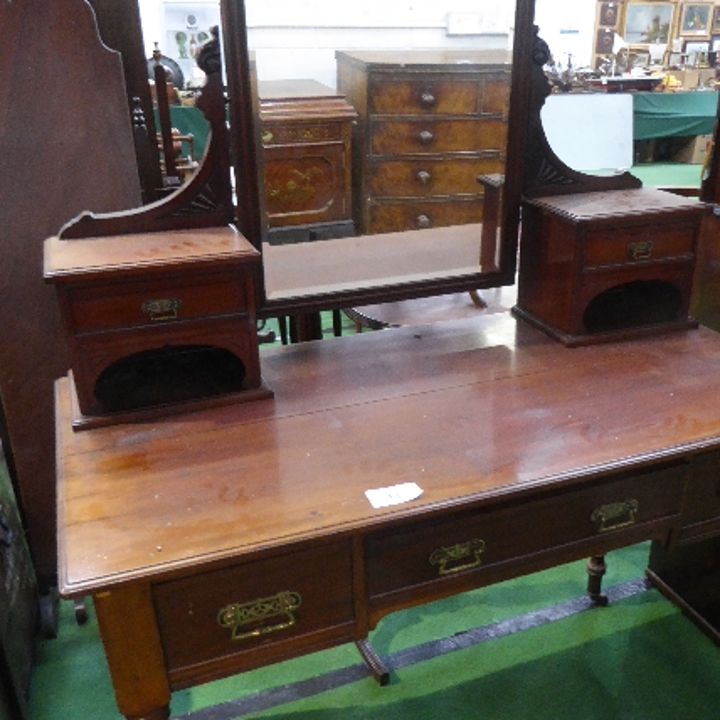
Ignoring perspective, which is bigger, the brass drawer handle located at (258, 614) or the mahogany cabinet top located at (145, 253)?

The mahogany cabinet top is the larger one.

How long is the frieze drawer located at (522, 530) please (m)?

I make the frieze drawer located at (522, 530) about 0.42 m.

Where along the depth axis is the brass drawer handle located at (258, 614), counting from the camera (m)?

Its depth is about 1.29 m.

